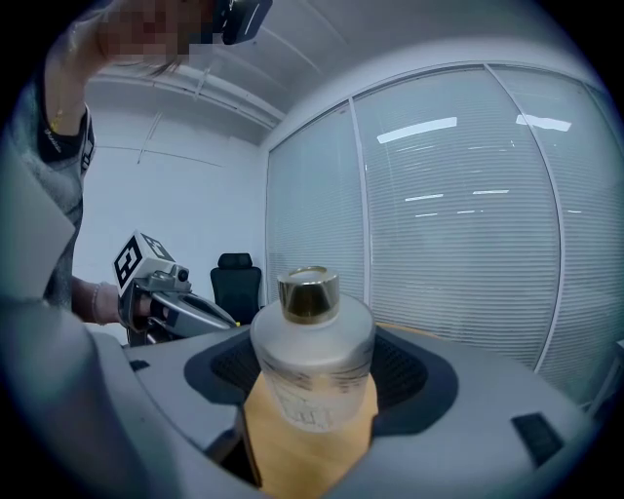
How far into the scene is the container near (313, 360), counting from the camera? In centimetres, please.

5.3 cm

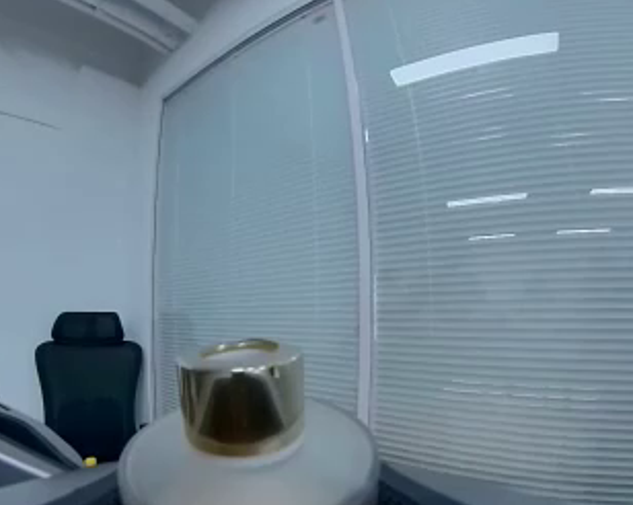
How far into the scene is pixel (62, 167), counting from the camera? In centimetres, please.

128.7 cm

